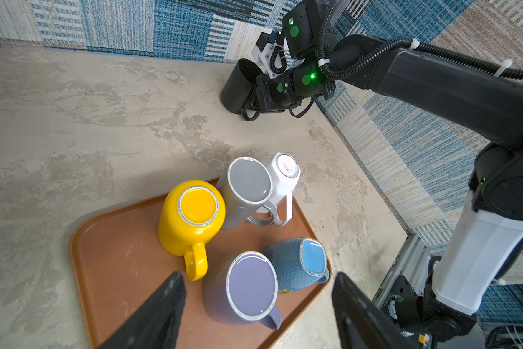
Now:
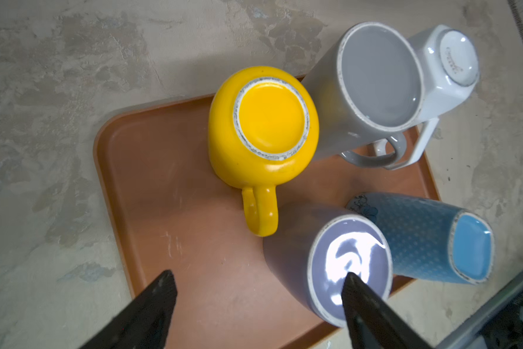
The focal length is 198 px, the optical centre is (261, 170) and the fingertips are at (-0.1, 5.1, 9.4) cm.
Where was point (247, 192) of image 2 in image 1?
[187, 254]
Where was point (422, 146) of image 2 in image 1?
[289, 209]
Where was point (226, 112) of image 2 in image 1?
[173, 205]
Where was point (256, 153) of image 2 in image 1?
[191, 223]
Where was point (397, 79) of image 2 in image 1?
[259, 179]
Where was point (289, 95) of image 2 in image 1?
[207, 193]
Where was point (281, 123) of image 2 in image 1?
[203, 207]
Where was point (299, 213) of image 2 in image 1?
[223, 262]
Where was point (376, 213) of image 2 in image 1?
[272, 253]
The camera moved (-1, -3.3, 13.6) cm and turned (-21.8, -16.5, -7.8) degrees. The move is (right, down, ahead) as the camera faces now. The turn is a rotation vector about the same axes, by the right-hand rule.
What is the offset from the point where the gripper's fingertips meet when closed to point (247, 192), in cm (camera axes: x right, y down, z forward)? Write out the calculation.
Same point in image 1: (187, 254)
Lens distortion: small, but non-square pixels can throw off triangulation
Depth ~ 15.8 cm
Right of the camera ~ -1.1 cm
Down from the camera ~ 1.6 cm
Offset = (right, down, depth) - fingertips = (-1.1, 1.6, 15.8) - (-0.1, 5.1, 9.4) = (-1.0, -3.5, 6.4) cm
Between the fingers? no
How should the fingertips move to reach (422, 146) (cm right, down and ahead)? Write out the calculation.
Same point in image 1: (289, 209)
Lens distortion: small
With the camera's turn undone = (289, 209) rotated by (21.8, 16.5, 7.8) degrees = (351, 140)
Parallax in x = 351 - 422 = -71 px
Pixels from centre = 351 - 261 = 90 px
Depth = (focal length * move right - pixels from centre * move ahead) / parallax = (198 * (-1) - 90 * 13.6) / (-71) = (-198 - 1224) / (-71) = -1422 / (-71) = 20.0 cm
Right of the camera ~ 16.4 cm
Down from the camera ~ -2.2 cm
Offset = (right, down, depth) - fingertips = (16.4, -2.2, 20.0) - (-0.1, 5.1, 9.4) = (16.5, -7.3, 10.6) cm
Between the fingers? no
